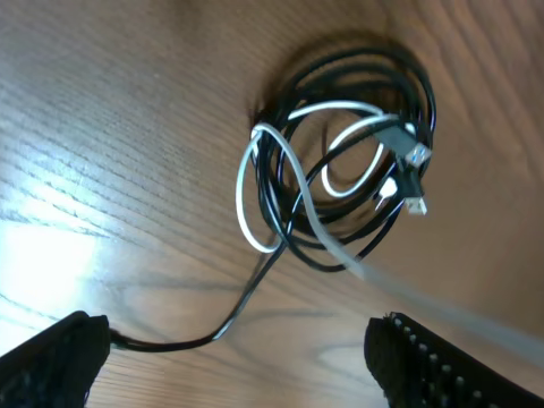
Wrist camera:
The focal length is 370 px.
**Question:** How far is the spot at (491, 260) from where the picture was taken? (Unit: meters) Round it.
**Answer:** Around 0.36m

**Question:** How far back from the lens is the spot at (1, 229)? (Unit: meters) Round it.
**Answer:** Around 0.19m

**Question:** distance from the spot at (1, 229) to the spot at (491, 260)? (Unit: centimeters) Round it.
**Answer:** Around 39cm

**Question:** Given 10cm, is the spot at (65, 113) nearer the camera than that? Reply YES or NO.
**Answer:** NO

